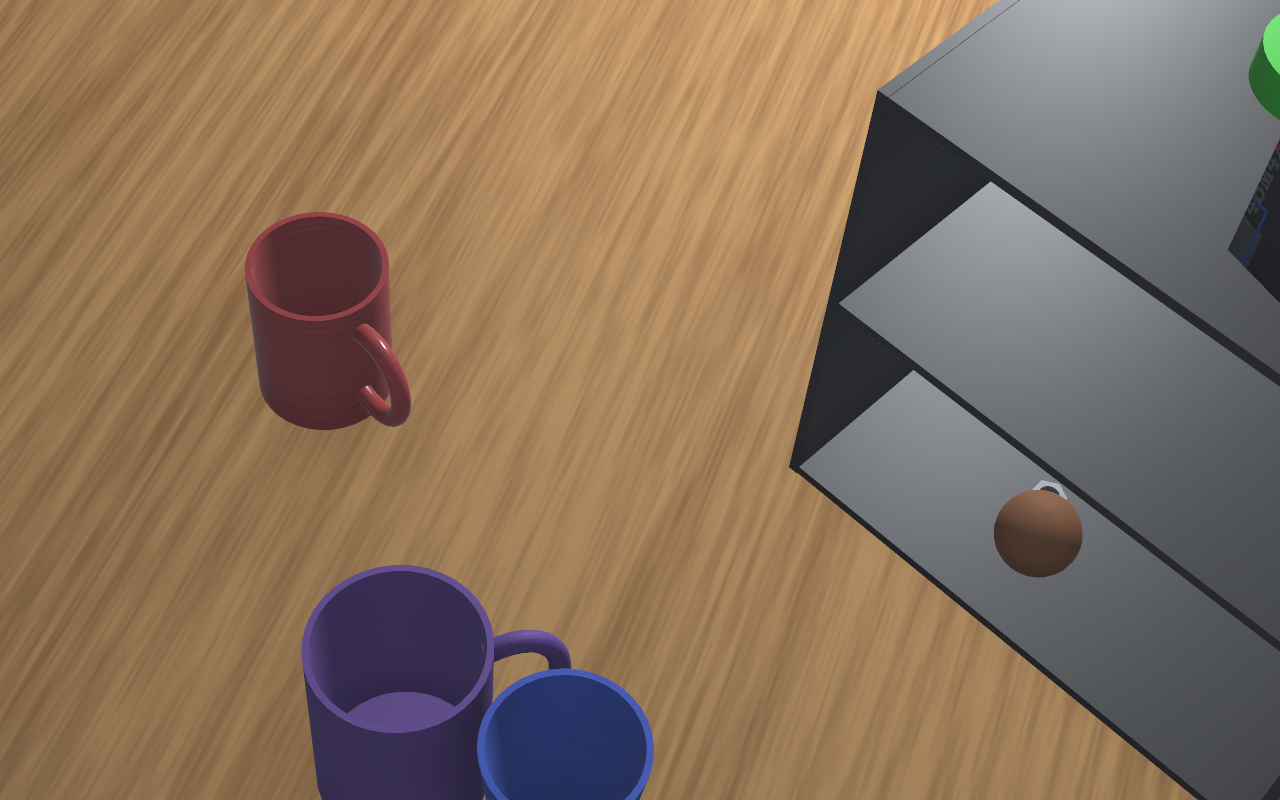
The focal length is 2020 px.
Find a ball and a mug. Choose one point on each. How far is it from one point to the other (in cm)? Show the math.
Ball: pixel (1038, 533), depth ≈ 96.8 cm
Mug: pixel (326, 350), depth ≈ 97.5 cm
Offset in the image plane ≈ 35.4 cm
Depth offset = 97.5 - 96.8 = 0.7 cm
Distance = √(offset in the image plane² + depth offset²) = √(35.4² + 0.7²) = 35.4 cm
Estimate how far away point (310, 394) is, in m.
1.003
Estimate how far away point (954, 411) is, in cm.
105.7
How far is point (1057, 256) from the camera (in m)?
0.950
